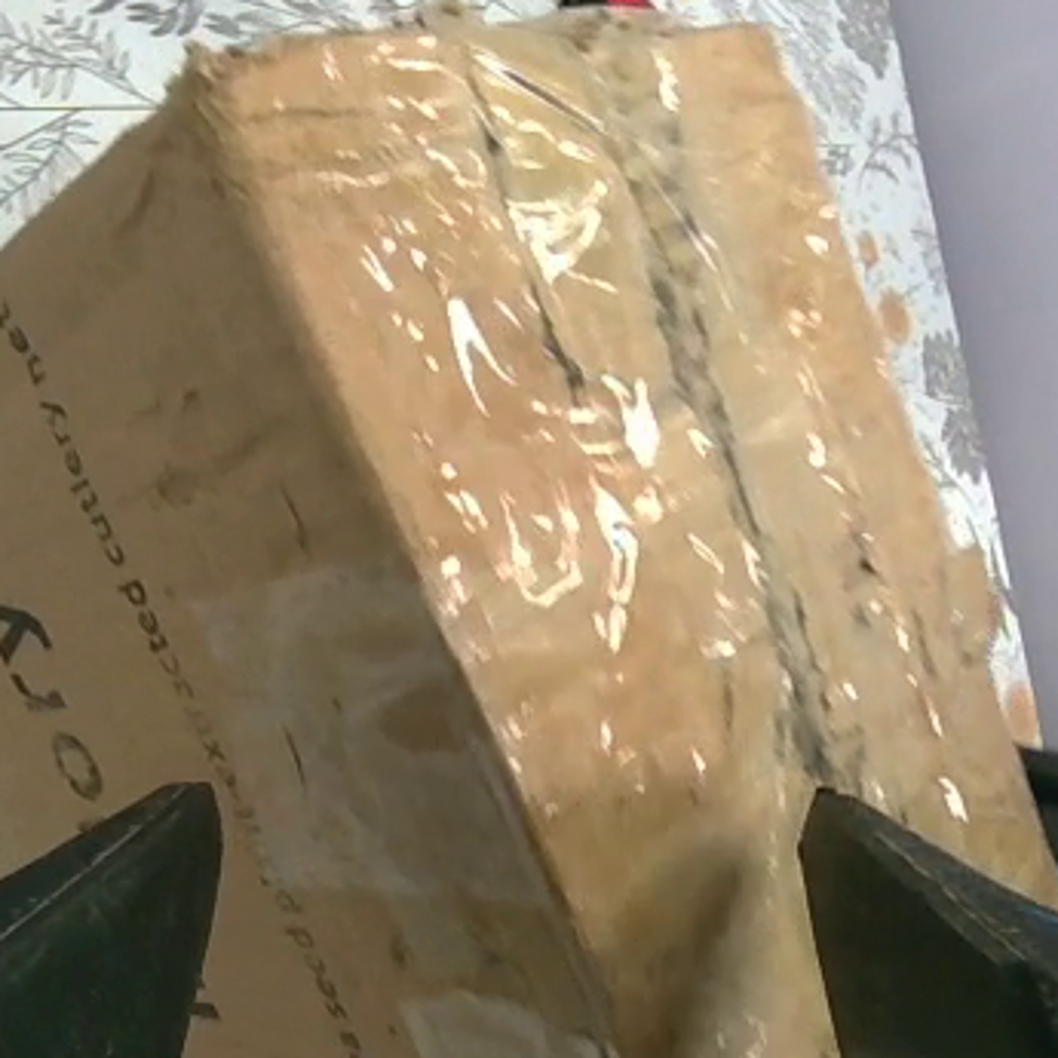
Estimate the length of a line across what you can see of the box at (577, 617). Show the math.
True size ≈ 15.7 cm
Opposite edges: (203, 1000), (870, 318)
Size in pixels = √((870 − 203)² + (1000 − 318)²) = 954 px
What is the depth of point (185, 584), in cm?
15.8
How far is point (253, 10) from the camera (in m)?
0.38
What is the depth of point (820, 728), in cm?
16.8
